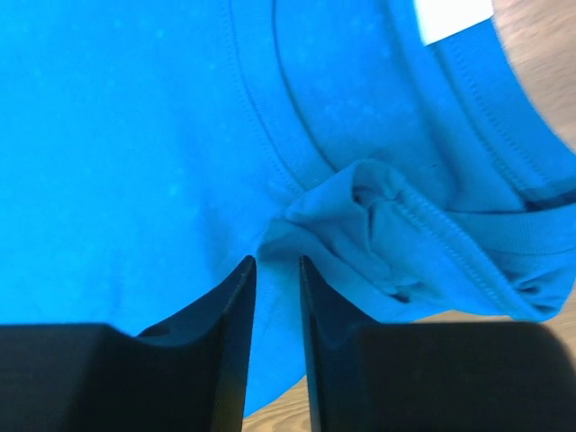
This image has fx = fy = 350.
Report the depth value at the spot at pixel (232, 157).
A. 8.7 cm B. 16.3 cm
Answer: B. 16.3 cm
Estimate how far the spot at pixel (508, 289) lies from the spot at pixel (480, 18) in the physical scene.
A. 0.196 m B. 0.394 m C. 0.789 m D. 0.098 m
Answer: D. 0.098 m
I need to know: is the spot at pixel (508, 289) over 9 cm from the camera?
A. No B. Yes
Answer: B. Yes
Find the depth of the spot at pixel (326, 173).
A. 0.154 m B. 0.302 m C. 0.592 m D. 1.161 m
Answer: A. 0.154 m
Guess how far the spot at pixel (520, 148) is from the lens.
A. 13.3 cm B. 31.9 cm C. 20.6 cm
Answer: A. 13.3 cm
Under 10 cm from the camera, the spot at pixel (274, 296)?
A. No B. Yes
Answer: A. No
